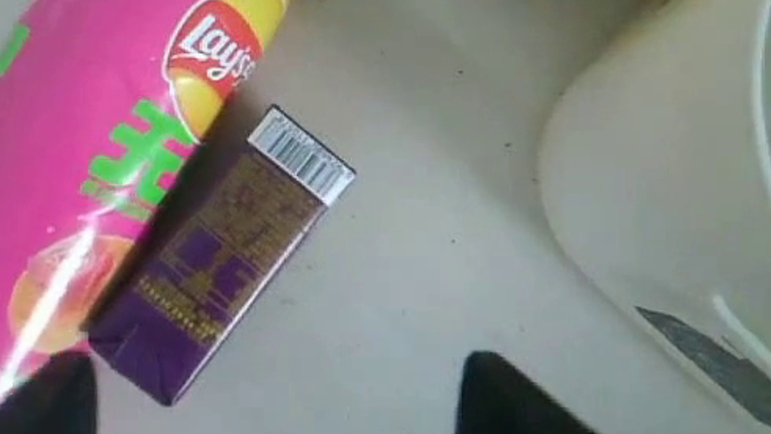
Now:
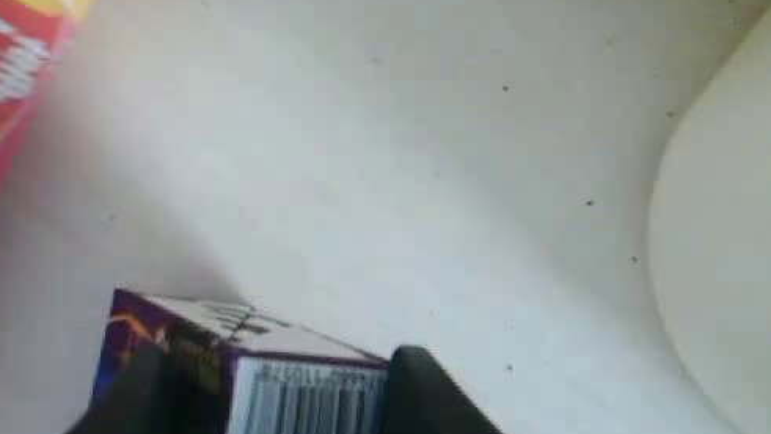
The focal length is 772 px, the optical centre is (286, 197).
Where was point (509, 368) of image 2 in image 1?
[453, 241]
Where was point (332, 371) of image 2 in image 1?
moved
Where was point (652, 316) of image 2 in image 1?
[540, 214]
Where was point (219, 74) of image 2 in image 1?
[287, 60]
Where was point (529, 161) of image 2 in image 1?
[471, 119]
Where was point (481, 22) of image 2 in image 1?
[445, 35]
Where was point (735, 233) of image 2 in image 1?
[586, 162]
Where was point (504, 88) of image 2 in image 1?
[457, 75]
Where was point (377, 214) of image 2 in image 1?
[378, 147]
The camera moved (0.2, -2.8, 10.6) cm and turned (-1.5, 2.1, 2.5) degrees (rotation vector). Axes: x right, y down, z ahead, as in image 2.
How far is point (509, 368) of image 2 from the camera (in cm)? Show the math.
In image 1: (453, 241)
Lens distortion: small
With the camera's turn undone = (453, 241) rotated by (1.5, -2.1, -2.5) degrees = (425, 214)
Shift in y = 214 − 368 = -154 px
Pixels from centre = 214 − 197 = 17 px
Depth = (focal length × move down − pixels from centre × move ahead) / shift = (772 × (-2.8) − 17 × 10.6) / (-154) = (-2161.6 − 180.2) / (-154) = -2341.8 / (-154) = 15.2 cm
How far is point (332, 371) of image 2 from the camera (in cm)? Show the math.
In image 1: it moved, so can't triangulate
Depth ≈ 10.0 cm
